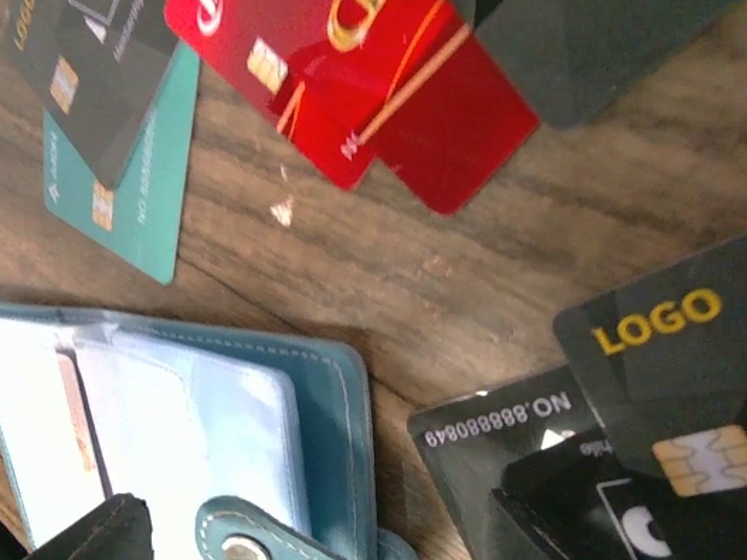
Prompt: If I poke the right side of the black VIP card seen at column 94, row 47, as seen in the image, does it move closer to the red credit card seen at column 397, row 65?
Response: no

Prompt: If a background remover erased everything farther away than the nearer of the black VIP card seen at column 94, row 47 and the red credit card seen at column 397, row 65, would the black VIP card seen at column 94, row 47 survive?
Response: no

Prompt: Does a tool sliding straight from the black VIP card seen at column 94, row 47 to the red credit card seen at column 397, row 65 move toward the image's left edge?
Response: no

